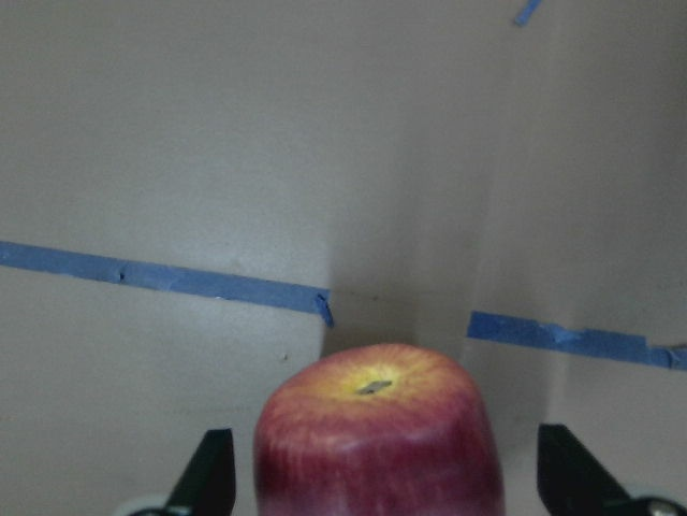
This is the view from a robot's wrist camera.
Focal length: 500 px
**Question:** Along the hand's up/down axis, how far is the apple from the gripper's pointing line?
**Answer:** up 19 millimetres

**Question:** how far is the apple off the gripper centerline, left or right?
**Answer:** left 4 millimetres

